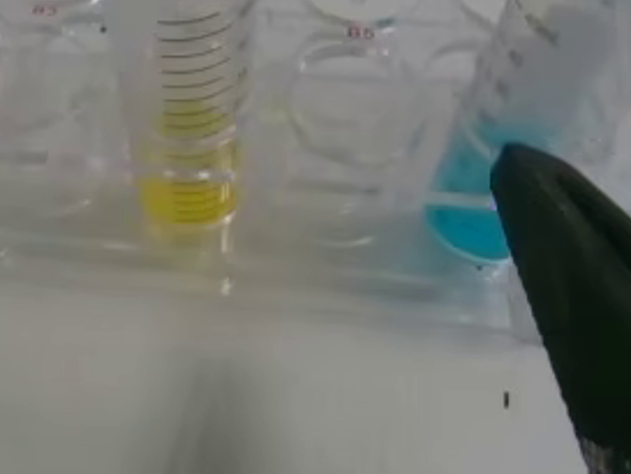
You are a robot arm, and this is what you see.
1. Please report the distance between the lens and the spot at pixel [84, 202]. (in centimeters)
It's roughly 21.5 centimeters from the lens.
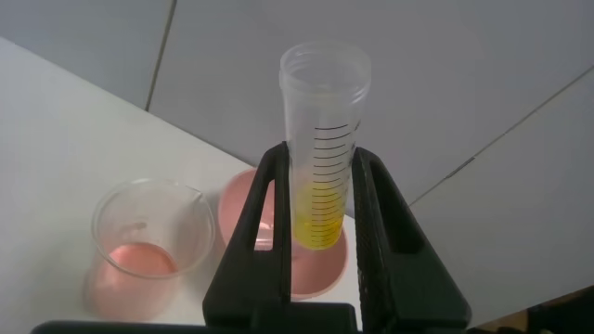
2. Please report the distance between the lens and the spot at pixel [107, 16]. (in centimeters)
It's roughly 33.4 centimeters from the lens.
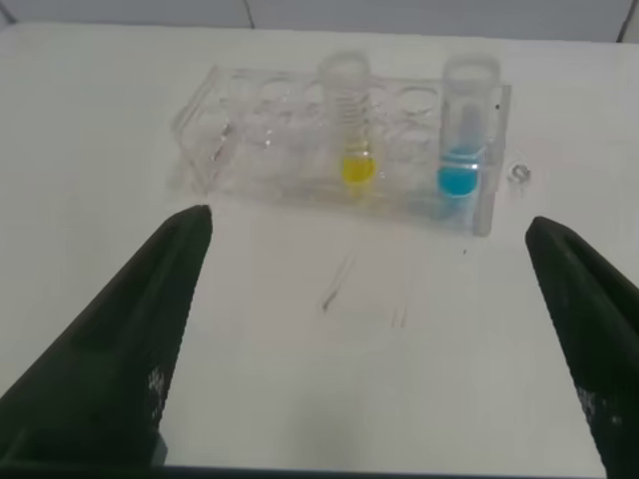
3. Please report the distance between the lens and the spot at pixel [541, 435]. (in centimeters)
It's roughly 23.6 centimeters from the lens.
